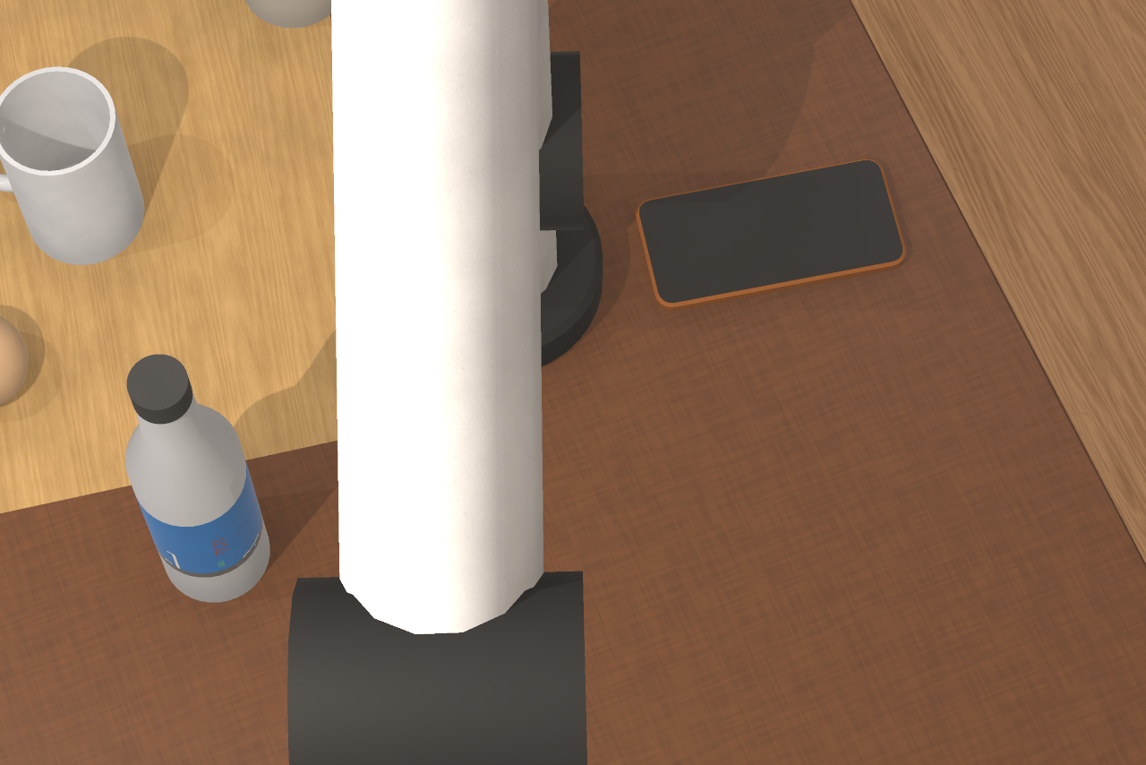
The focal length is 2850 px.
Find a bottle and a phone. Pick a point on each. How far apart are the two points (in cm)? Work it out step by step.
Bottle: at (193, 485), depth ~ 144.8 cm
Phone: at (770, 234), depth ~ 166.7 cm
Difference in the image plane ~ 33.8 cm
Depth difference = 166.7 - 144.8 = 21.9 cm
Straight-line distance = sqrt(difference in the image plane**2 + depth difference**2) = sqrt(33.8**2 + 21.9**2) = 40.3 cm
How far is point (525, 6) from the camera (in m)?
0.99
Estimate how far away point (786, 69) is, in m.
1.72
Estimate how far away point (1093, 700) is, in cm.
155.6
